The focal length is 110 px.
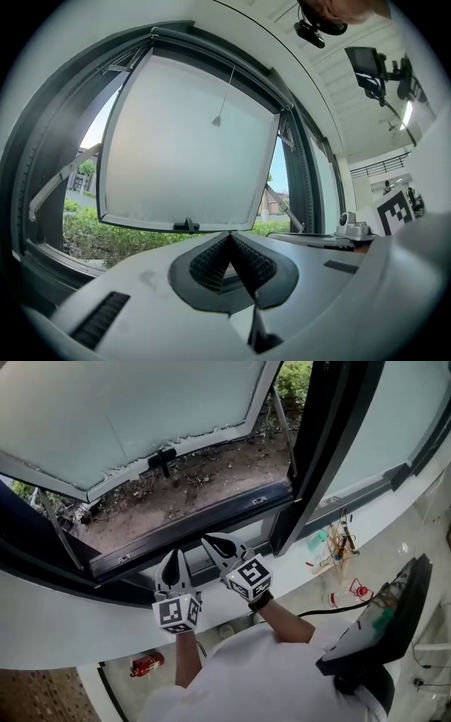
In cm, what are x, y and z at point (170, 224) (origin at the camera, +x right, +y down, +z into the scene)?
(-25.9, 20.2, 42.2)

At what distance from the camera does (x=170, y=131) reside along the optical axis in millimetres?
386

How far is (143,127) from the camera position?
328 millimetres

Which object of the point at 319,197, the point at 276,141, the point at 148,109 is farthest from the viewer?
the point at 276,141

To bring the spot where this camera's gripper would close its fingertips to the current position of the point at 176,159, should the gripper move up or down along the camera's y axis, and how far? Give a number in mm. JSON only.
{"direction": "up", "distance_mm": 136}

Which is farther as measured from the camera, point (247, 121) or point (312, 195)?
point (247, 121)

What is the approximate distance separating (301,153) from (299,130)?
5.90 inches

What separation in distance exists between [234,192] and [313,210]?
15.19 inches

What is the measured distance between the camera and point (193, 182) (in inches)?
18.10

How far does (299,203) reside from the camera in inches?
16.85

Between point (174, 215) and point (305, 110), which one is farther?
point (305, 110)

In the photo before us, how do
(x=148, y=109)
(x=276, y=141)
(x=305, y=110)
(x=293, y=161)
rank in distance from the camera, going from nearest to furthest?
(x=148, y=109) → (x=293, y=161) → (x=276, y=141) → (x=305, y=110)

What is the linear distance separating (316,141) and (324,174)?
3.267 ft

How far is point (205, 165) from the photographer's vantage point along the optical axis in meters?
0.48

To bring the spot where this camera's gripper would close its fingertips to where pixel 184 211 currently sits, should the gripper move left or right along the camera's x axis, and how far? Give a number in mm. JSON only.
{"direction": "left", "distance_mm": 204}

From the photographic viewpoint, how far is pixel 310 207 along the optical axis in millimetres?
376

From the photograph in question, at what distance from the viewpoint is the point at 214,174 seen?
0.51 metres

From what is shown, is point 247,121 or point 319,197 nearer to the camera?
point 319,197

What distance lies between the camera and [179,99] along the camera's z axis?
14.69 inches

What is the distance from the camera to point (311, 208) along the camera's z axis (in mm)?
371

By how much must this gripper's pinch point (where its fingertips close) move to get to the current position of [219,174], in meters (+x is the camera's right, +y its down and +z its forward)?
(-0.049, -0.081, 0.407)

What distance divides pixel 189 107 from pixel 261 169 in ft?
1.66

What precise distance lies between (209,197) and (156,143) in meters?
0.33

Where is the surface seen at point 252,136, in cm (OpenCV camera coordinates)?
(14.1, -24.7, 57.7)

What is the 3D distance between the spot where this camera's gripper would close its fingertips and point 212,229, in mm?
450

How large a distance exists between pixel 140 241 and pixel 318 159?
2.15 metres

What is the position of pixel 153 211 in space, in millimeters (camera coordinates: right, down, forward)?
(-316, 138, 391)
